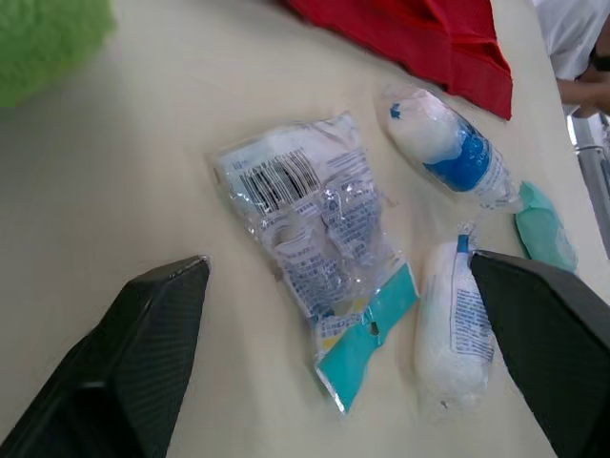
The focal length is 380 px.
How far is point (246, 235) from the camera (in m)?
0.111
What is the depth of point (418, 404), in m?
0.149
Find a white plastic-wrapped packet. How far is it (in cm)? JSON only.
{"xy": [439, 142], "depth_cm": 18.0}
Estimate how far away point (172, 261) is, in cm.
9.6
